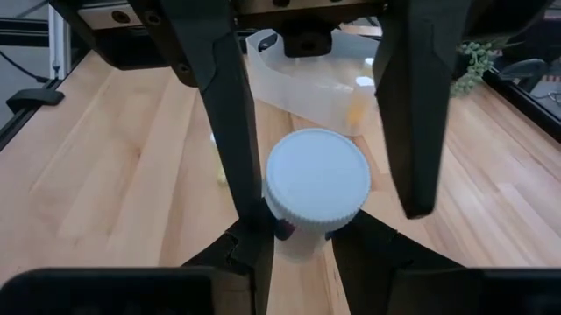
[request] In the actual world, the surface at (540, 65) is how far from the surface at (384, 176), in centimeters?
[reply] 42.4 cm.
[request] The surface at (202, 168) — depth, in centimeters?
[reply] 32.0 cm.
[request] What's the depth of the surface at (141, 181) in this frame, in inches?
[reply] 11.8 in.
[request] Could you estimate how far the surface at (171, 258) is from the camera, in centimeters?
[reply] 24.4 cm.
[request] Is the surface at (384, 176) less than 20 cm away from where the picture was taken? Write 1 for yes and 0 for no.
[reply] 0
